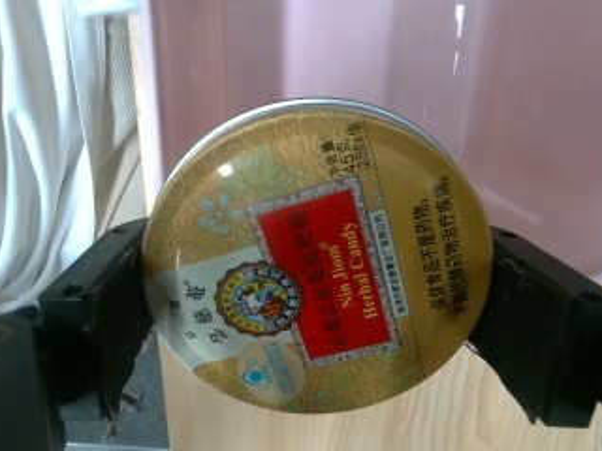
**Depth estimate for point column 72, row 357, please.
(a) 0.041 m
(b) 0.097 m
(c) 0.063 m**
(c) 0.063 m

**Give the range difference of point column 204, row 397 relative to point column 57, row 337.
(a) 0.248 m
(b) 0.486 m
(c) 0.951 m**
(a) 0.248 m

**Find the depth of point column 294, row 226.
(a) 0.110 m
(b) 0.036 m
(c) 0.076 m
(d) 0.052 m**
(c) 0.076 m

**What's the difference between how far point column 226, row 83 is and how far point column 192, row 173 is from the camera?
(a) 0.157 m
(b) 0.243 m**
(a) 0.157 m

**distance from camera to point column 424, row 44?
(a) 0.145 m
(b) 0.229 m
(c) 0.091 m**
(b) 0.229 m

